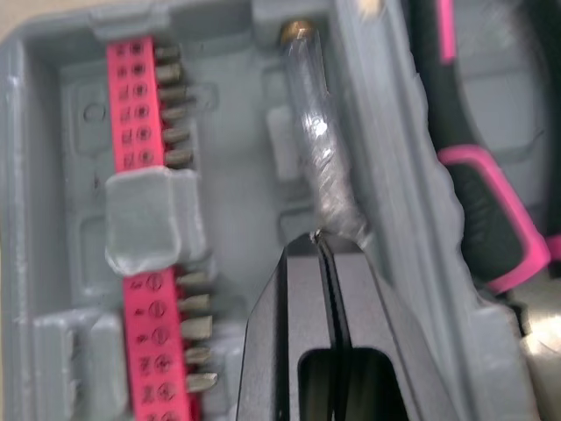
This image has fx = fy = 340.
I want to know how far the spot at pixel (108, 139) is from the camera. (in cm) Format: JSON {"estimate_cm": 12.3}
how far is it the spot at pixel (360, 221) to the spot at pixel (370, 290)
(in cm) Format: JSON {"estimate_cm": 4.0}
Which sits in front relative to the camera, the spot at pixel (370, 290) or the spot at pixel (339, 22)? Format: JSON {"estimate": "spot at pixel (370, 290)"}
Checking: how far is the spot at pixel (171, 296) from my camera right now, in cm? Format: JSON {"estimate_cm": 10.1}
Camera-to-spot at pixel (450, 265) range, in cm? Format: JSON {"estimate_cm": 9.8}
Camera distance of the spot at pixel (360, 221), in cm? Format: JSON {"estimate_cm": 10.5}
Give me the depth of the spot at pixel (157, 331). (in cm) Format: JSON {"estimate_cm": 10.0}
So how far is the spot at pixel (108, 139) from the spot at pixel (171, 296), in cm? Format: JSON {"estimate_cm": 6.3}
